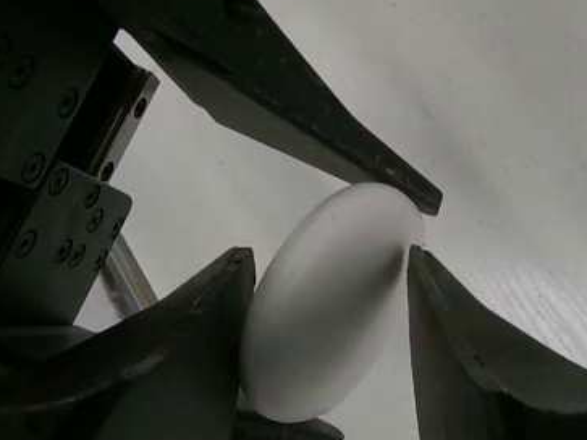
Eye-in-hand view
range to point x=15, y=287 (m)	0.149
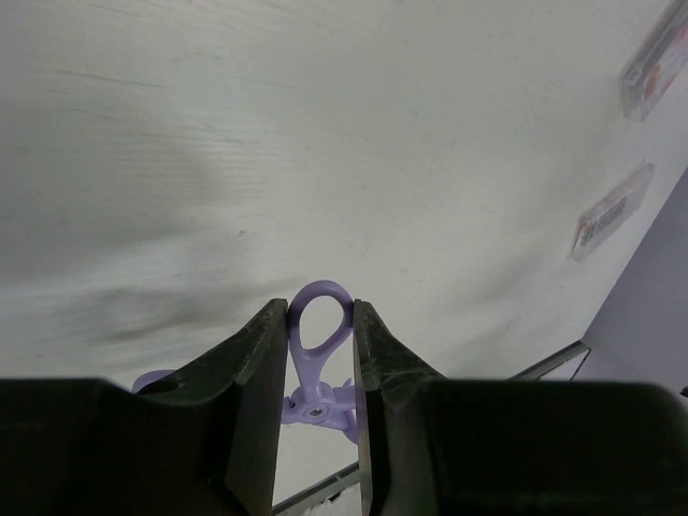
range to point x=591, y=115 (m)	0.324
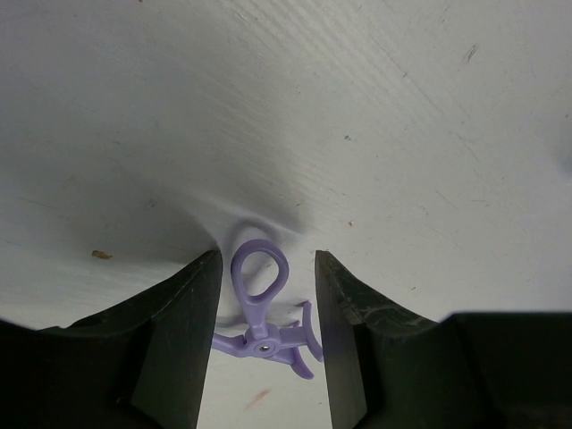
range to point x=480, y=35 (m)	0.121
